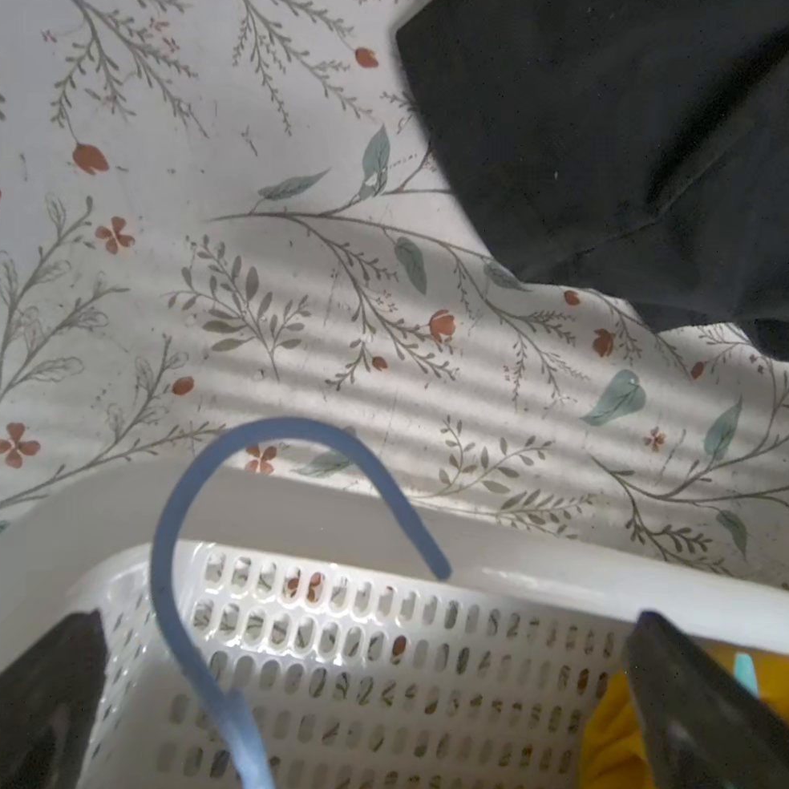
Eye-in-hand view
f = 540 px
Prompt: Check whether the white basket at (421, 689) lies right of the TCP.
Response: yes

Prompt: remaining end effector advance to the white basket at (421, 689)? A rough figure will do.
Response: about 0.07 meters

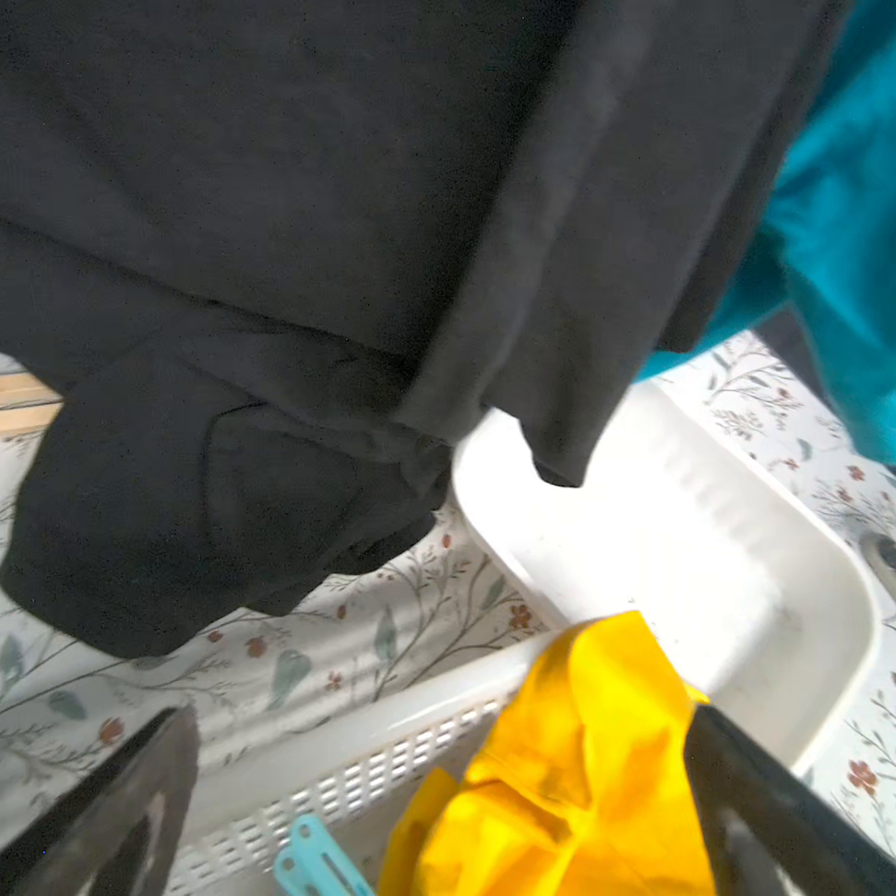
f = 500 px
Prompt: Check whether the teal clothespin lies right of the TCP.
Response: no

Prompt: remaining end effector advance to the teal clothespin? A rough figure will do.
Response: about 0.04 meters

